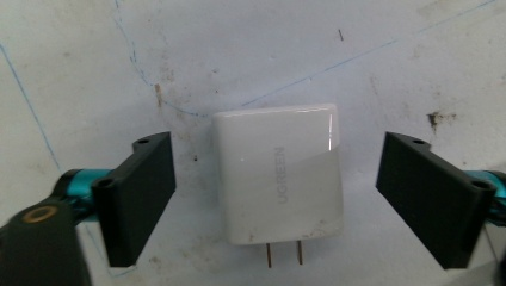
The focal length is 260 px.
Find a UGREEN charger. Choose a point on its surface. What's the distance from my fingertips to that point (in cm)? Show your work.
Where the fingertips would meet: at (275, 160), depth: about 11.4 cm
UGREEN charger: at (276, 143), depth: about 9.1 cm
Forward = object depth - fingertip depth = 9.1 - 11.4 = -2.3 cm
Right of the fingertips: about -0.2 cm
Down from the fingertips: about -0.7 cm
Distance = sqrt(forward^2 + right^2 + down^2) = sqrt((-2.3)^2 + (-0.2)^2 + (-0.7)^2) = 2.4 cm
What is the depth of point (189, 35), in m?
0.116
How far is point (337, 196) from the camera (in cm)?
9.2
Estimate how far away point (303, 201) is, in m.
0.092
